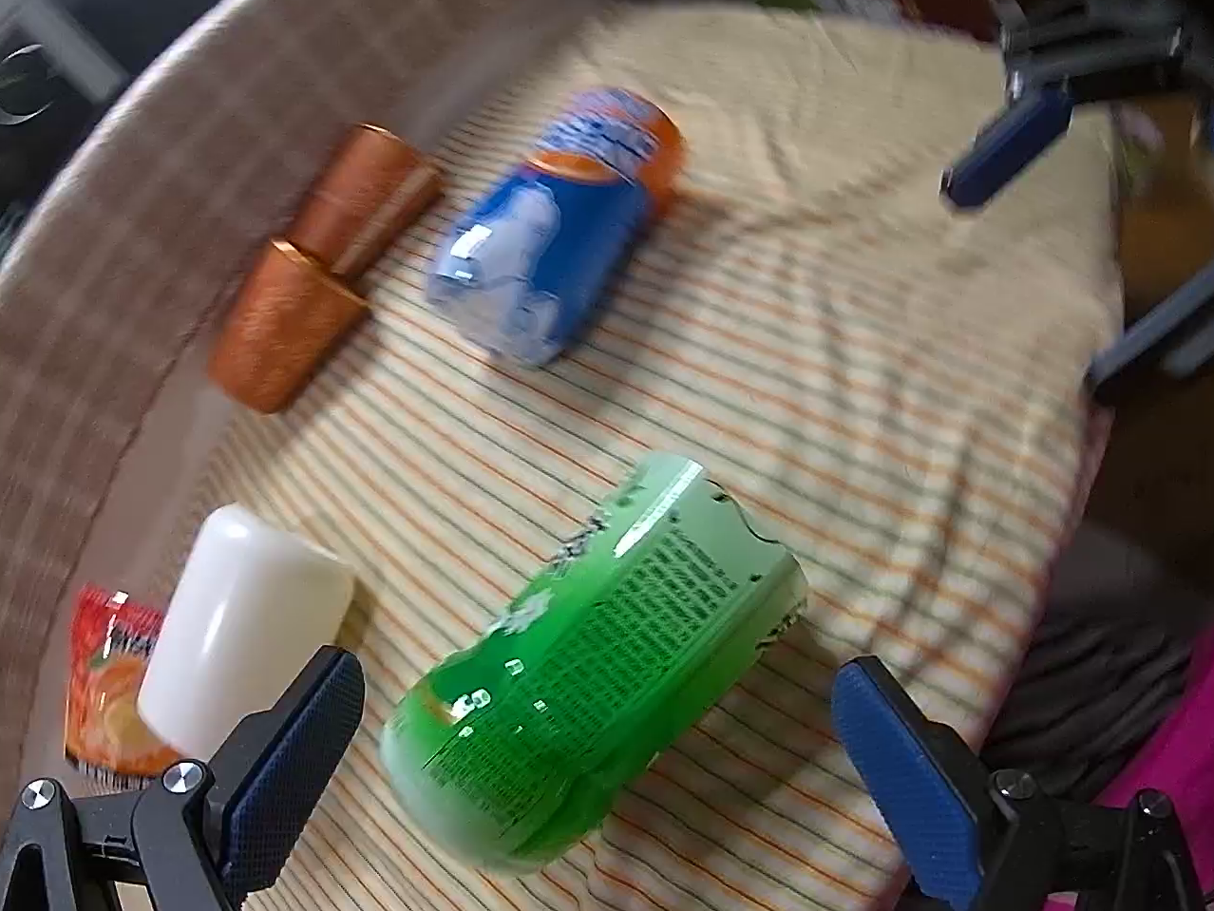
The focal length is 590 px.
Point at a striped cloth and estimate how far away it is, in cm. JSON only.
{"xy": [825, 385], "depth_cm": 20.1}
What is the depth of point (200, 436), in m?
0.311
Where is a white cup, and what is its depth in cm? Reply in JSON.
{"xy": [237, 624], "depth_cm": 18.3}
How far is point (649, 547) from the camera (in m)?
0.139
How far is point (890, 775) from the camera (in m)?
0.080
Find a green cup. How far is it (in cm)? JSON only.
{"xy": [599, 671], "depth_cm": 13.5}
